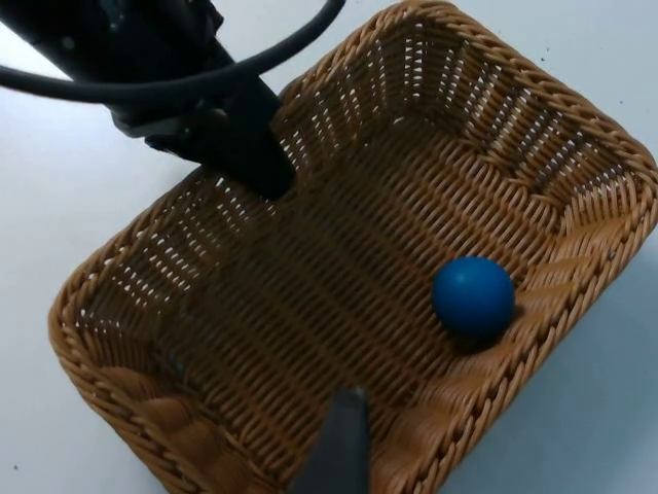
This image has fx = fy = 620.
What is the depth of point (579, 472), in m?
0.349
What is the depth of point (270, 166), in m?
0.341
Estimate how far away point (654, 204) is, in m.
0.337
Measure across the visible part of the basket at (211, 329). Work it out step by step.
Actual size ~ 30.2 cm
Edges: (154, 473), (568, 89)
Size in the image = sqrt((568 - 154)**2 + (473 - 89)**2) = 565 px
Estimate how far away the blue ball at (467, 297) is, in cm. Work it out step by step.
Actual size ~ 4.4 cm
Edges: (432, 297), (514, 297)
Size in the image = 514 - 432 = 82 px
Distance from the camera = focal length * actual size / size in the image = 620 * 4.4 / 82 = 33.3 cm
